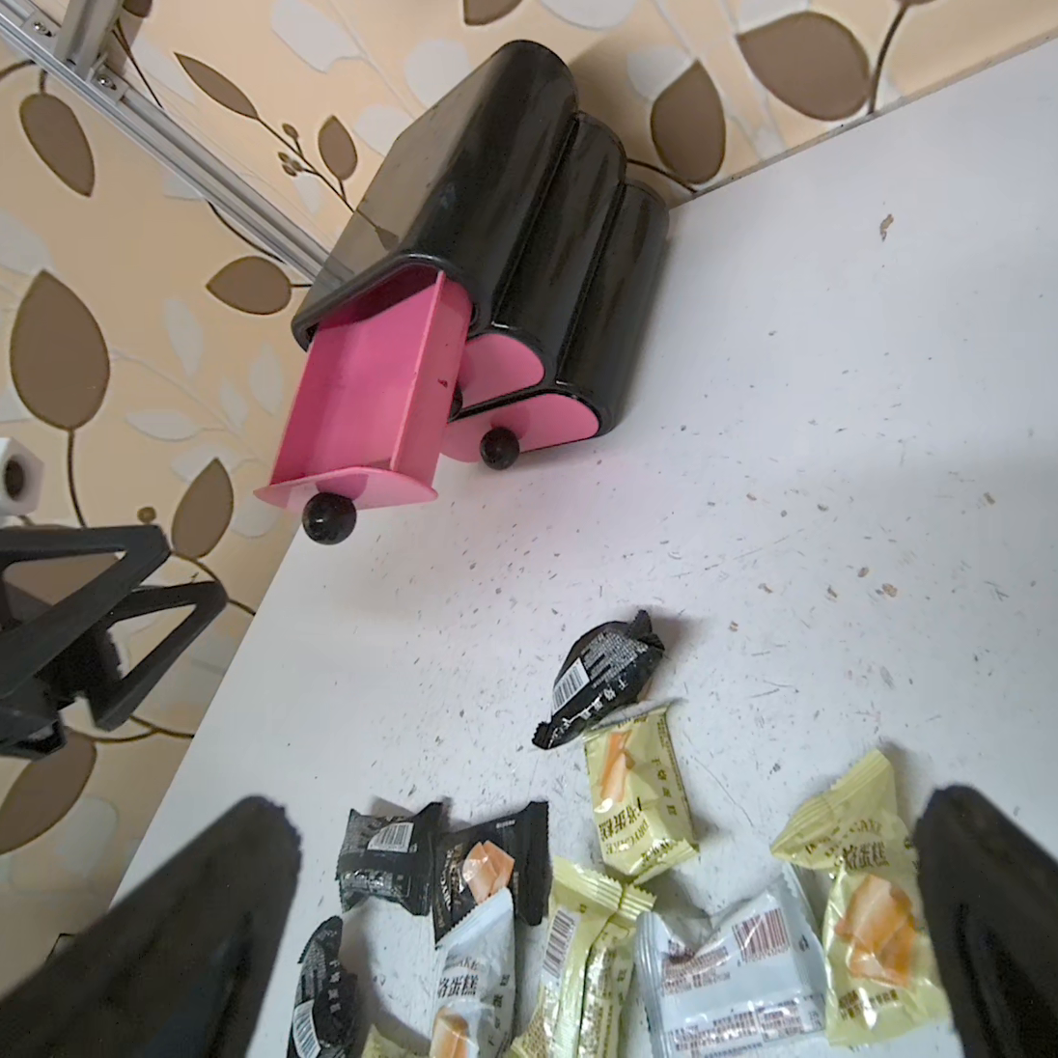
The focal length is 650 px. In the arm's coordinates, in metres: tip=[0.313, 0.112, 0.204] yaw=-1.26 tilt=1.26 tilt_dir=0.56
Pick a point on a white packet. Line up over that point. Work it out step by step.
White packet: pixel (471, 971)
Going straight down, the gripper lands at: (966, 970)
Error right in the picture ≈ -0.209 m
Error up in the picture ≈ 0.008 m
Picture right, in the arm's axes = (cos(yaw), sin(yaw)) = (cos(-1.26), sin(-1.26)) = (0.306, -0.952)
Picture up, in the arm's axes = (-sin(yaw), cos(yaw)) = (0.952, 0.306)
Move = error right * picture right + error up * picture up = -0.209 * (0.306, -0.952) + 0.008 * (0.952, 0.306) = (-0.056, 0.201) m
Target = tip + move = (0.313, 0.112) + (-0.056, 0.201) = (0.257, 0.313) m
Length of the move = sqrt((-0.056)^2 + 0.201^2) = 0.209 m
Lined up before moving (within 0.02 m)? 0.209 >= 0.02, so no
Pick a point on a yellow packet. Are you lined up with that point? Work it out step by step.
Yellow packet: pixel (638, 794)
Going straight down, the gripper lands at: (966, 970)
Error right in the picture ≈ -0.114 m
Error up in the picture ≈ 0.066 m
Picture right, in the arm's axes = (cos(yaw), sin(yaw)) = (cos(-1.26), sin(-1.26)) = (0.306, -0.952)
Picture up, in the arm's axes = (-sin(yaw), cos(yaw)) = (0.952, 0.306)
Move = error right * picture right + error up * picture up = -0.114 * (0.306, -0.952) + 0.066 * (0.952, 0.306) = (0.028, 0.129) m
Target = tip + move = (0.313, 0.112) + (0.028, 0.129) = (0.341, 0.241) m
Length of the move = sqrt(0.028^2 + 0.129^2) = 0.132 m
Lined up (within 0.02 m)? 0.132 >= 0.02, so no
